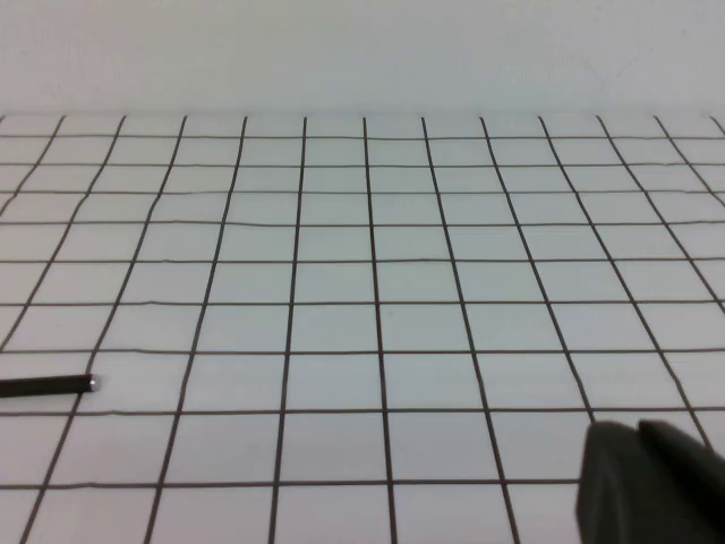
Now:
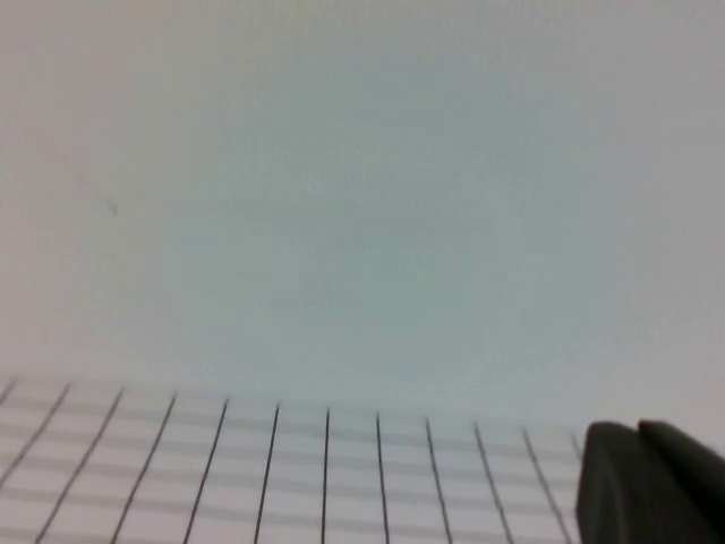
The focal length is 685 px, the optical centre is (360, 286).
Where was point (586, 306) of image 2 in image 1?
out of view
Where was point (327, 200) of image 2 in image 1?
out of view
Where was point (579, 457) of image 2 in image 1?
[671, 139]
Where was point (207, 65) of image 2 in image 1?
out of view
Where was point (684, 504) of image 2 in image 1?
on the gripper
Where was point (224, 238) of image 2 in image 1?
out of view
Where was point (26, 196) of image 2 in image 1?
out of view
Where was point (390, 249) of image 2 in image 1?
out of view
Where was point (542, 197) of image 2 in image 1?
out of view
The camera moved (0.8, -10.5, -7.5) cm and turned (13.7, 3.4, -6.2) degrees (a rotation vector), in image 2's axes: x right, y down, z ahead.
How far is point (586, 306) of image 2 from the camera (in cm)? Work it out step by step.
In image 1: out of view, so can't triangulate
Estimated depth ≈ 56.9 cm
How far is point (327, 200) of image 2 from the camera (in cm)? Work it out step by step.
In image 1: out of view, so can't triangulate
Estimated depth ≈ 53.2 cm
